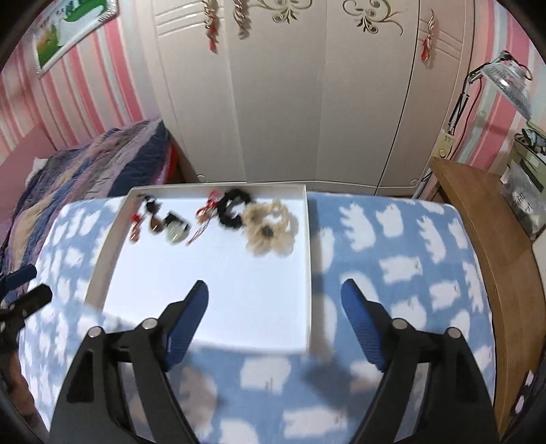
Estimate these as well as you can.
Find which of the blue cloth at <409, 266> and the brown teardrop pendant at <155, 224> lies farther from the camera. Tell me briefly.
I think the brown teardrop pendant.
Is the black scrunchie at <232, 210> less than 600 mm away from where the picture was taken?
yep
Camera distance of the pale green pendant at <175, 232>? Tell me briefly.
It's about 308 mm away.
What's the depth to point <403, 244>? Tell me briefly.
Estimated at 289 mm.
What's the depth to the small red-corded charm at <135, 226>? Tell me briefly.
About 320 mm.
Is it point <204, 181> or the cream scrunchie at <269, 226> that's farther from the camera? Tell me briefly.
Point <204, 181> is further away.
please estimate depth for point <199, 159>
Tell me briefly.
About 1094 mm.
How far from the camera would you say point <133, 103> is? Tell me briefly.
Close to 1273 mm.
